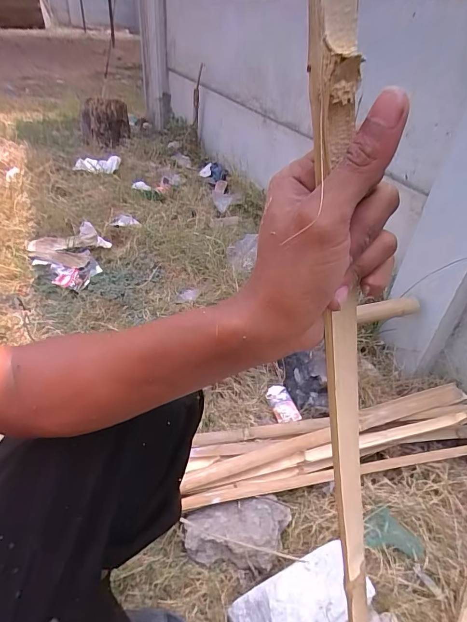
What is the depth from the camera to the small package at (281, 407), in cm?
88.6
